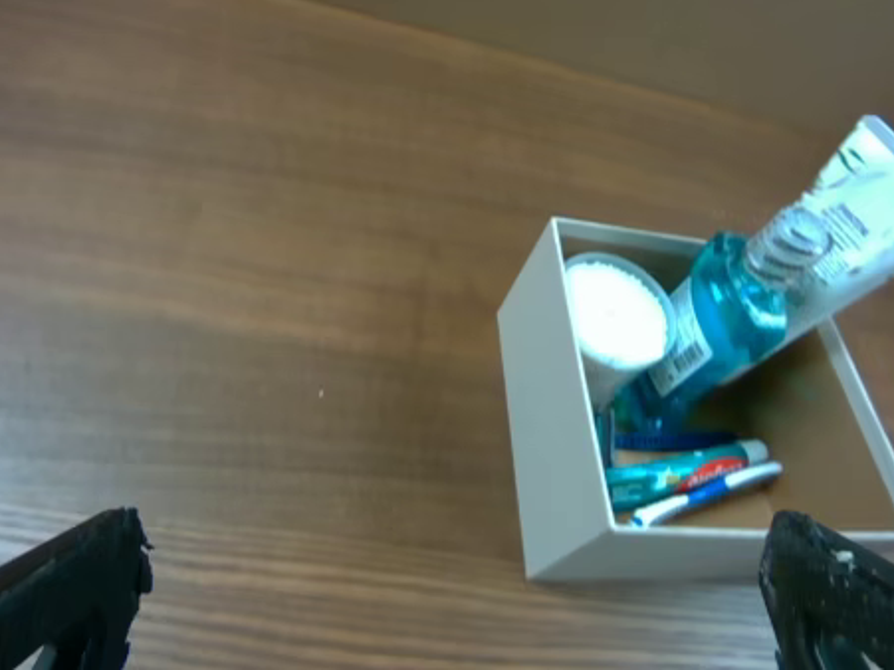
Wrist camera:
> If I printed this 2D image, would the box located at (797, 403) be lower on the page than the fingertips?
no
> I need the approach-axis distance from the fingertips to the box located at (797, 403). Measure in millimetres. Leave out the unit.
279
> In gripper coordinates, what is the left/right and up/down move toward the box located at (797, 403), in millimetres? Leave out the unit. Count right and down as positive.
(223, 163)
